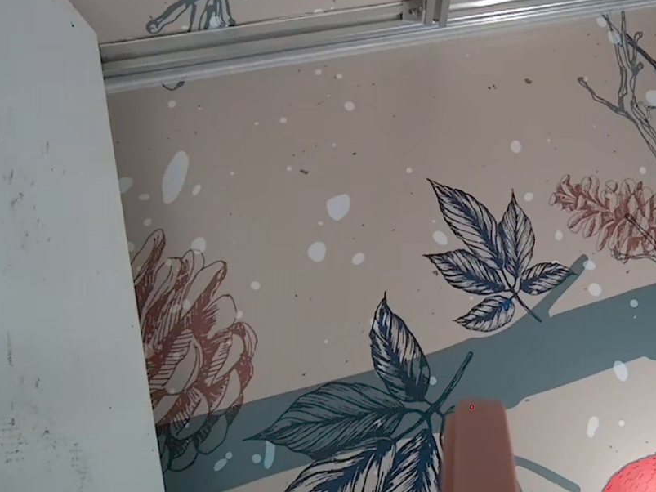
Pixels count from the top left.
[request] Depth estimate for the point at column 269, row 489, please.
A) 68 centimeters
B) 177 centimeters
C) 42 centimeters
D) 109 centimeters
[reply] A)
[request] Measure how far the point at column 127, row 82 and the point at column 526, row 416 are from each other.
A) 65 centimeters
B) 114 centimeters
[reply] A)
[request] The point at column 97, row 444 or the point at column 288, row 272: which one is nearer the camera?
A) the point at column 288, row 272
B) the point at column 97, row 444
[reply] B)
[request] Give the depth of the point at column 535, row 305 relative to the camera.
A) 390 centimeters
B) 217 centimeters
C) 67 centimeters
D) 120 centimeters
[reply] C)
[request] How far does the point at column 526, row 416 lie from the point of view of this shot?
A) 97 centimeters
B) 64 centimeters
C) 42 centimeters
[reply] B)
